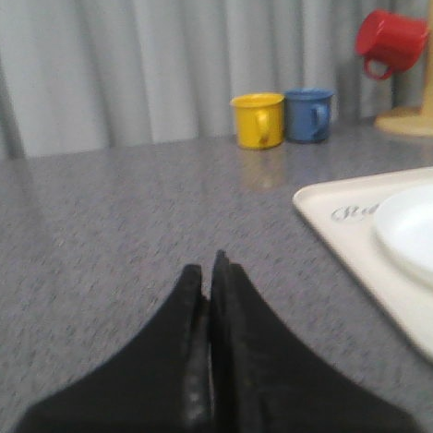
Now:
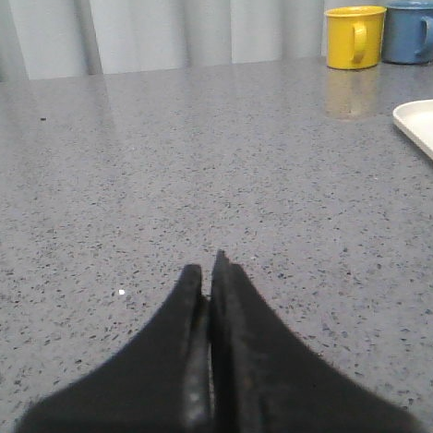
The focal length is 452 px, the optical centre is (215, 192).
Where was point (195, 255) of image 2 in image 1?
hidden
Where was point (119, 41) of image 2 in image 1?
[40, 127]
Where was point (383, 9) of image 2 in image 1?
[280, 98]
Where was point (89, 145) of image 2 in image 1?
[14, 244]
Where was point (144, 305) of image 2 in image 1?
hidden
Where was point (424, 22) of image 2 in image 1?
[314, 110]
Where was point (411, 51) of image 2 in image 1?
[308, 132]
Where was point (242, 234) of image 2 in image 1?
hidden
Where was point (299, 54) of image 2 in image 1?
[214, 132]
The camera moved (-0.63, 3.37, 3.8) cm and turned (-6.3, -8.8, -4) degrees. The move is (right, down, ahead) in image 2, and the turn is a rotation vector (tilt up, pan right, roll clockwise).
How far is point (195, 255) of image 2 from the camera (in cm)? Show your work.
Same point in image 1: hidden, so can't triangulate
Depth ≈ 25.1 cm
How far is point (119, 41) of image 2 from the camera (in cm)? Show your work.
Same point in image 1: (40, 127)
Lens distortion: small
Without the rotation = (40, 127) rotated by (6.3, 8.8, 4) degrees = (119, 70)
Disparity in y = 70 - 41 = 29 px
Pixels from centre = 70 - 192 = -122 px
Depth = (focal length × move down - pixels from centre × move ahead) / disparity = (452 × 3.37 - (-122) × 3.8) / 29 = (1523.24 - (-463.6)) / 29 = 1986.84 / 29 = 68.5 cm
